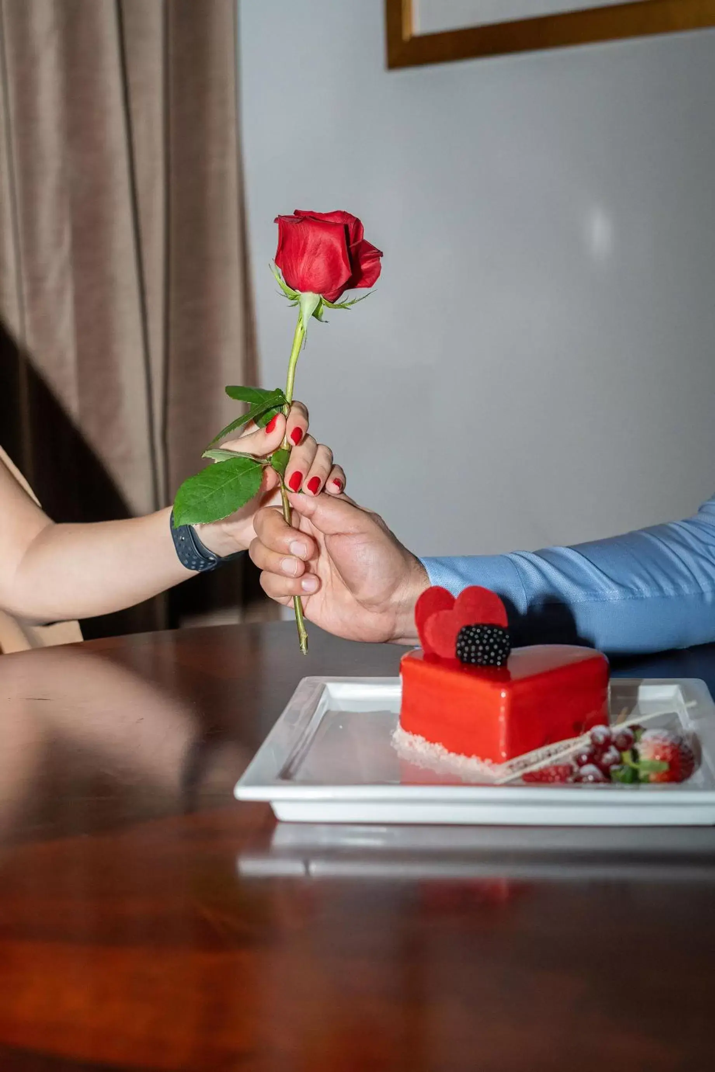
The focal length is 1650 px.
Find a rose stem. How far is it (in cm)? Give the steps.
Pixel: (284, 494)
Endpoints: (300, 317), (303, 652)
Apparent span = √((303 - 300)² + (652 - 317)²) = 335 px
Actual span ≈ 17.6 cm
Distance = focal length × actual span / apparent span = 1650 × 17.6 / 335 = 86.7 cm
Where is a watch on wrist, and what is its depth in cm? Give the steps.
Pixel: (196, 549)
Endpoints: (168, 522), (222, 565)
Apparent span = √((222 - 168)² + (565 - 522)²) = 69 px
Actual span ≈ 4.8 cm
Distance = focal length × actual span / apparent span = 1650 × 4.8 / 69 = 114.8 cm
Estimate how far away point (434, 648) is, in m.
0.817
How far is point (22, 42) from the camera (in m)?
1.591
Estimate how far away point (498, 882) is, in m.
0.695
